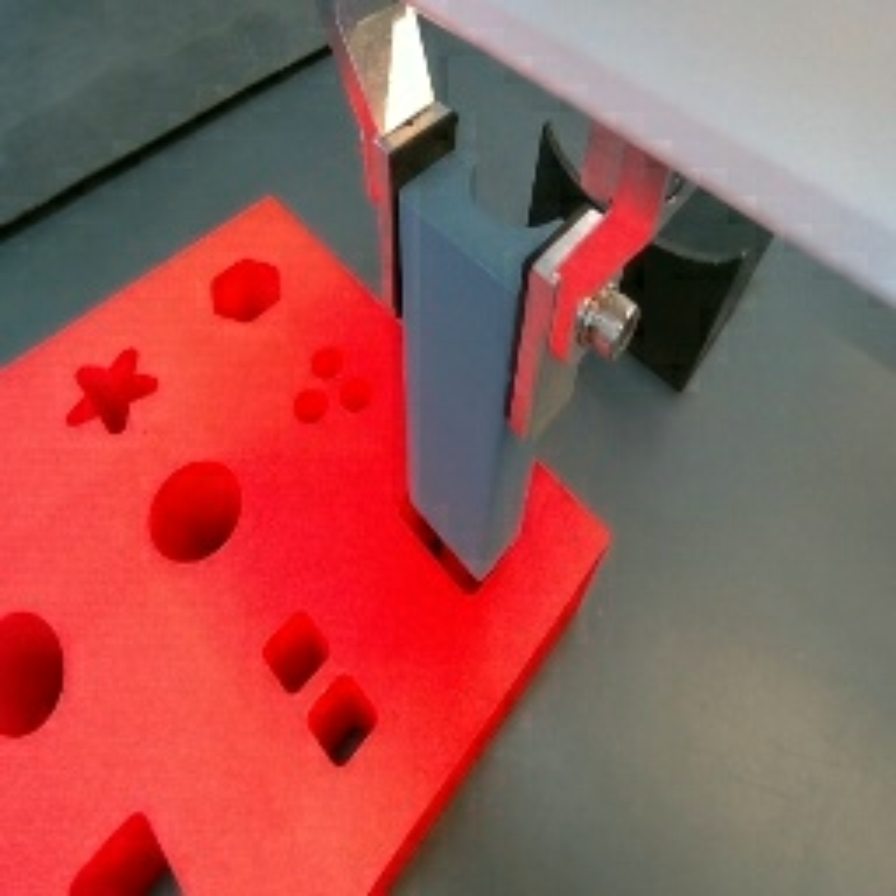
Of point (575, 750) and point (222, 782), point (222, 782) is higher.
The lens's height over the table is 23.6 cm.
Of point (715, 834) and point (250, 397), point (715, 834) is lower.
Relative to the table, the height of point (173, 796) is 4.9 cm.
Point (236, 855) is 4.9 cm above the table.
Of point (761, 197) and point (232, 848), point (232, 848) is lower.
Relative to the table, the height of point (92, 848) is 4.9 cm.
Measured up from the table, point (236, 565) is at 4.9 cm.
